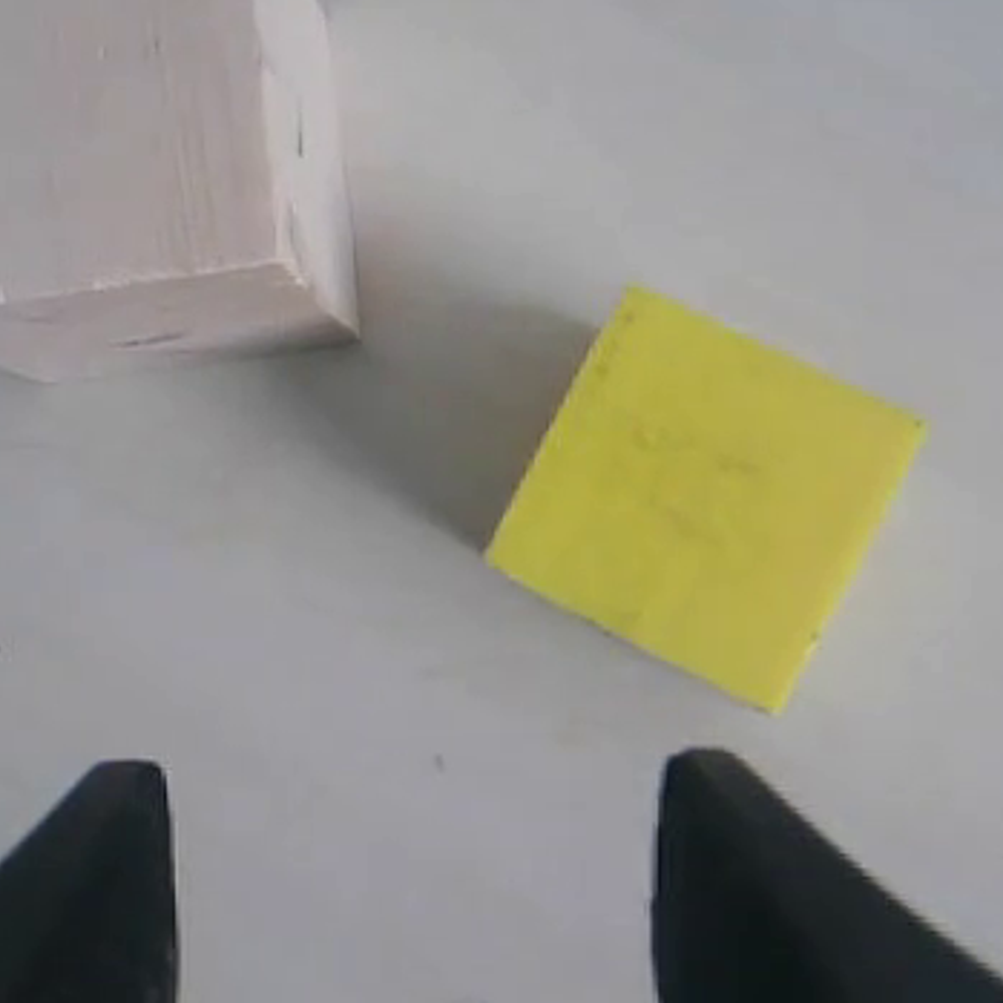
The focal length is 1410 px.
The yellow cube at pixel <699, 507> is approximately 0.06 meters in width.
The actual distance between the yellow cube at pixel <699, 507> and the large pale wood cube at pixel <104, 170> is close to 0.13 meters.
